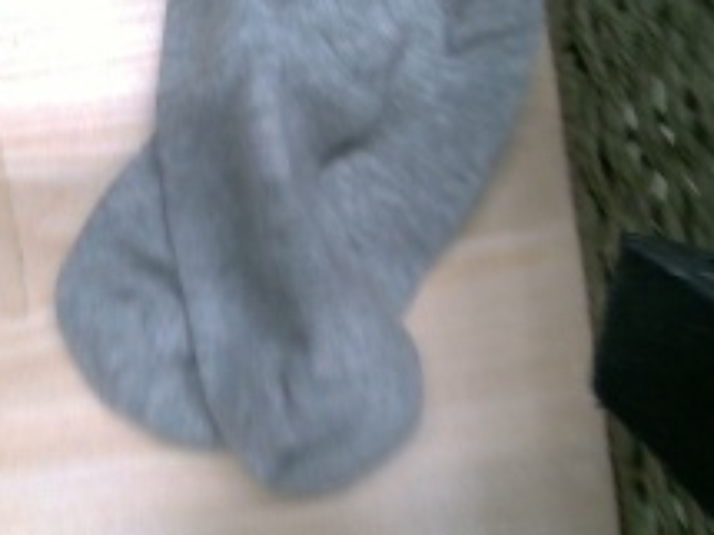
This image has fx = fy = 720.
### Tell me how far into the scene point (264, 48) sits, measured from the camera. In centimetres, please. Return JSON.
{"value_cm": 18}

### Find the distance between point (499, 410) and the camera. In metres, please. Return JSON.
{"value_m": 0.19}

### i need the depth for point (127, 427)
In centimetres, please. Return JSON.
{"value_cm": 18}

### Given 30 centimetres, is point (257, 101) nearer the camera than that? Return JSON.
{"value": true}

